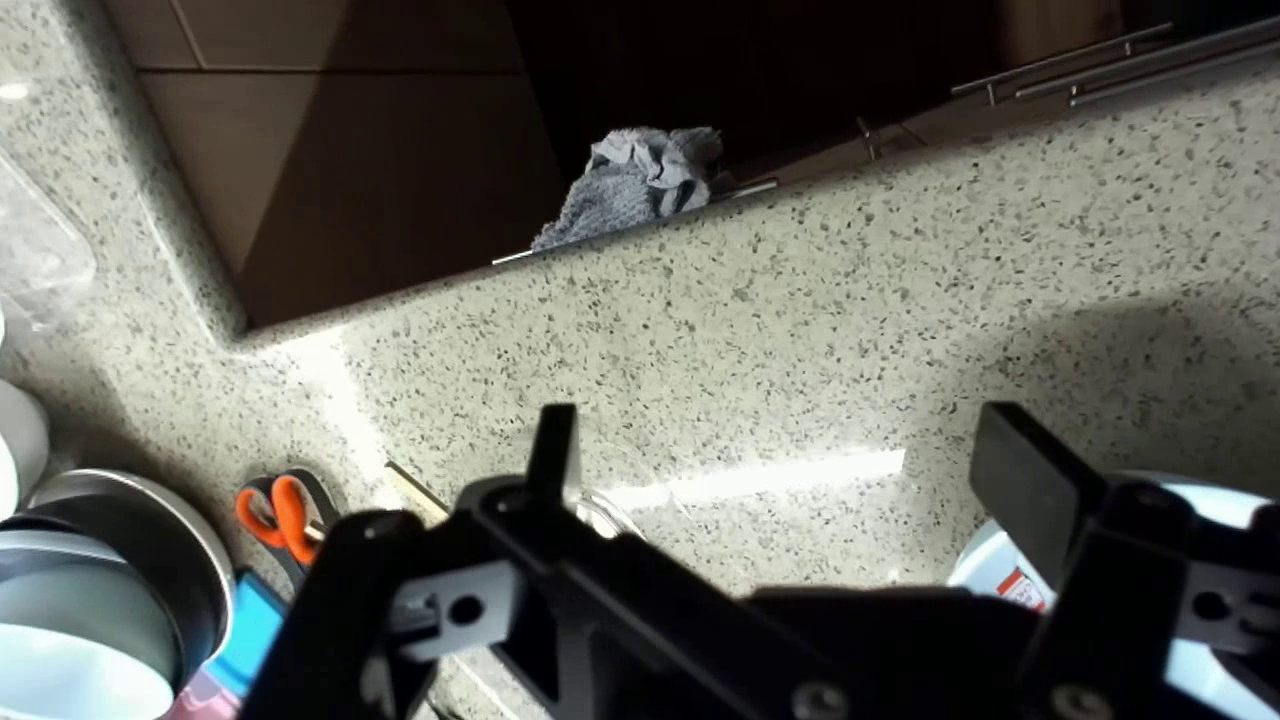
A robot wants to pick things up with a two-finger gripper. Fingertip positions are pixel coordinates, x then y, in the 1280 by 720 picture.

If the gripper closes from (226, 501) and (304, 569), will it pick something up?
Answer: No

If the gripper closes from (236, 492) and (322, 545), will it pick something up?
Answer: Yes

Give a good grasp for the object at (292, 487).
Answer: [[238, 475], [330, 540]]

